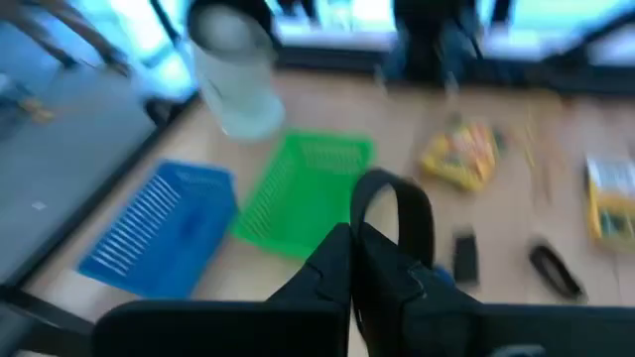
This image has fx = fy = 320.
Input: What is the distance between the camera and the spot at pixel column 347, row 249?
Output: 3.3 in.
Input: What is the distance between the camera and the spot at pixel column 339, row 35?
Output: 24.4 in.
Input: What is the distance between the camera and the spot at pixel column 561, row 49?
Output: 16.1 in.
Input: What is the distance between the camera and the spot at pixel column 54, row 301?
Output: 14.4 in.
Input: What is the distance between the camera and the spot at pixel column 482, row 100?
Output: 18.2 in.
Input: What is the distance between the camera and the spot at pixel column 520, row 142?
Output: 15.9 in.
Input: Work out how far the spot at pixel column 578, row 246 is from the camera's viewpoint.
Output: 12.2 in.
